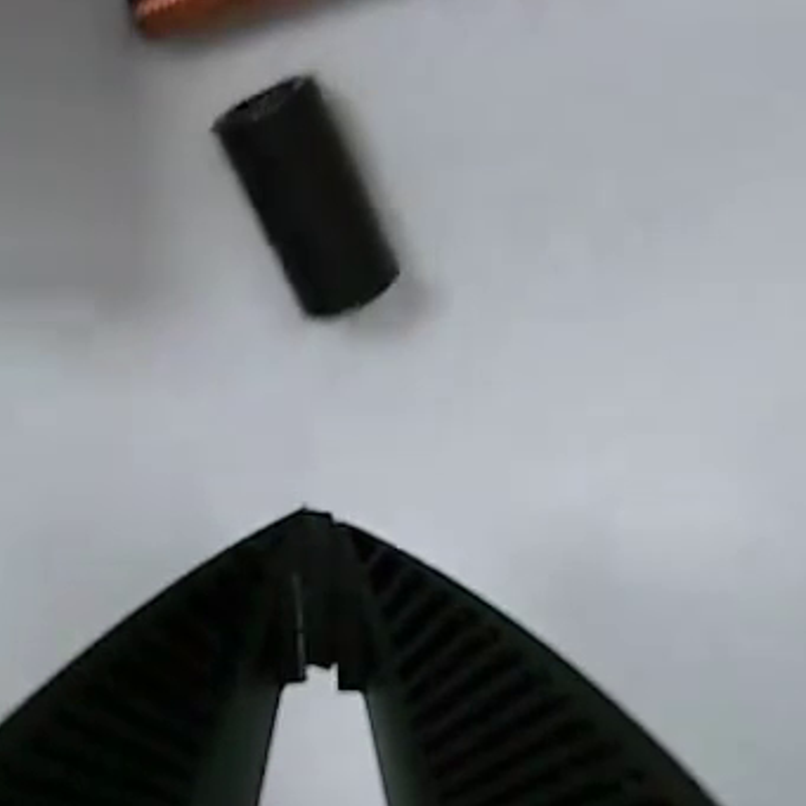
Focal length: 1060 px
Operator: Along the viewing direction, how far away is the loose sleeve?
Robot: about 0.167m
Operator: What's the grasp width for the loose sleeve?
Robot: about 0.018m
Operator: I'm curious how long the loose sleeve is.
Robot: about 0.037m
